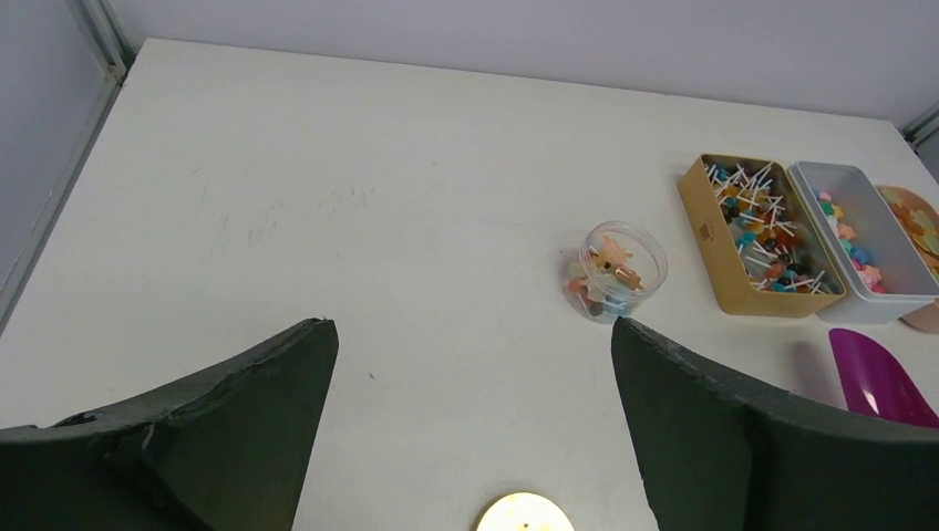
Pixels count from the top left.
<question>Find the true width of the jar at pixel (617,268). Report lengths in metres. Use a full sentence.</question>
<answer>Side to side, the width of the jar at pixel (617,268) is about 0.101 m.</answer>
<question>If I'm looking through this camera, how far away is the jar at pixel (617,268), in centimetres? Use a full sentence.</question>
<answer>The jar at pixel (617,268) has a depth from the camera of 46.0 cm.</answer>
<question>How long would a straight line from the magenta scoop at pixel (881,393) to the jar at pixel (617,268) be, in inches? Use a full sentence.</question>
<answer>The actual distance between the magenta scoop at pixel (881,393) and the jar at pixel (617,268) is close to 9.8 in.</answer>
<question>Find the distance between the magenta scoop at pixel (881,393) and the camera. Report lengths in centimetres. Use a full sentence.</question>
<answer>The magenta scoop at pixel (881,393) has a depth from the camera of 41.2 cm.</answer>
